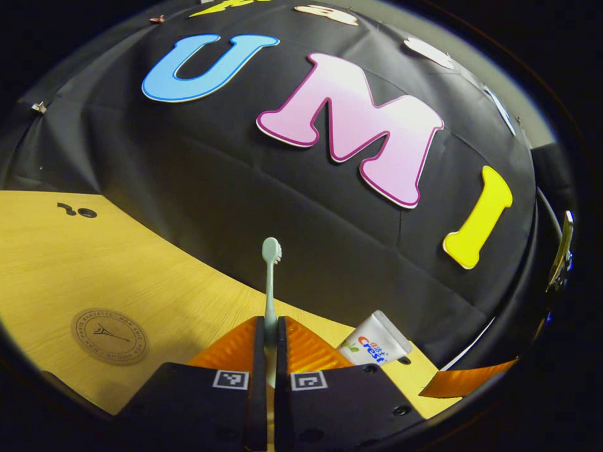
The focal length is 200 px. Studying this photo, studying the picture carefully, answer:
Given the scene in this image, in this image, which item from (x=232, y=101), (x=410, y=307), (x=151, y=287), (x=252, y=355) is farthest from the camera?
(x=410, y=307)

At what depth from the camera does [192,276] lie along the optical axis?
1.110 ft

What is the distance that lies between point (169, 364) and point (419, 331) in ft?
2.097

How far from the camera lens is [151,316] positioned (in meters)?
0.176

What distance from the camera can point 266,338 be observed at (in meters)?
0.111

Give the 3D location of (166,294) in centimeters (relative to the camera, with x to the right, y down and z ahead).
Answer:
(-20.3, 12.1, 24.0)

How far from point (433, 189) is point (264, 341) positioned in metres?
0.439

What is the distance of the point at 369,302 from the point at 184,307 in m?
0.382

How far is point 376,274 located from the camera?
0.398 m

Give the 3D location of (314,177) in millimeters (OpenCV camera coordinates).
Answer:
(25, -99, 355)

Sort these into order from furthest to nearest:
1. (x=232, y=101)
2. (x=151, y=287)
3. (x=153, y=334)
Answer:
(x=232, y=101)
(x=151, y=287)
(x=153, y=334)

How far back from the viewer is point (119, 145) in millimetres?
317

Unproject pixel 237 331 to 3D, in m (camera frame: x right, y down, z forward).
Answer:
(-0.038, 0.076, 0.106)

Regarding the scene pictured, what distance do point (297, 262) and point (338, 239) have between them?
98 millimetres

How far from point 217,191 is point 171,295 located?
236mm

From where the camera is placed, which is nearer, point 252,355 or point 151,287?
point 252,355

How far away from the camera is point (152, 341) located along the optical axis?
139 millimetres

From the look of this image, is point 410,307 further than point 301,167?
Yes

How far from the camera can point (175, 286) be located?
27.4 cm

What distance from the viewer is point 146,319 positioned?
0.544 ft

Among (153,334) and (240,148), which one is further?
(240,148)

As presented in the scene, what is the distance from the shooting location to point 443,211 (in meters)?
0.372

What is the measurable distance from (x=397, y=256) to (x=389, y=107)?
14.08 inches
